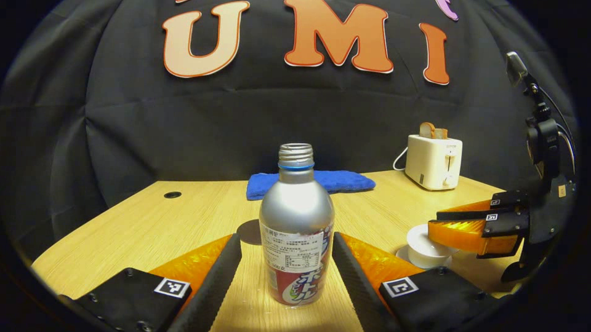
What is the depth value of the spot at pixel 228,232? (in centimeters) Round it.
29
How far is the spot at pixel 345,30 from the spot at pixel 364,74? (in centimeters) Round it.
15
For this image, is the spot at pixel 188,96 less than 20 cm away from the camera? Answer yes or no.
No
